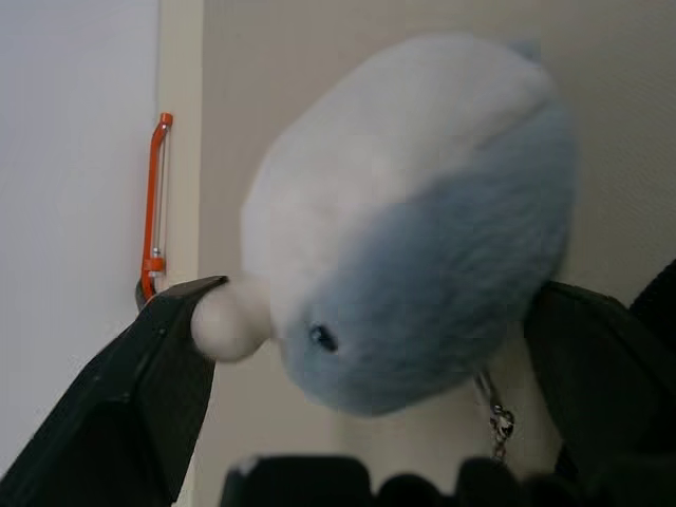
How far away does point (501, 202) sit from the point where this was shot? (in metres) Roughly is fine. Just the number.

0.07

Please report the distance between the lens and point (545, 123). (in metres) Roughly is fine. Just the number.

0.08

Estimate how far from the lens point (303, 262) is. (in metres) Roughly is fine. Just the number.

0.07

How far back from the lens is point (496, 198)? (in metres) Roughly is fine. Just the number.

0.07

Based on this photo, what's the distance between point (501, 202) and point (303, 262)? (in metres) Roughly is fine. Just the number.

0.04

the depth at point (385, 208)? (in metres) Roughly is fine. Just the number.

0.07

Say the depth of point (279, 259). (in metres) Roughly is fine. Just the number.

0.08

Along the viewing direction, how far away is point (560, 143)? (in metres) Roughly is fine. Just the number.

0.08

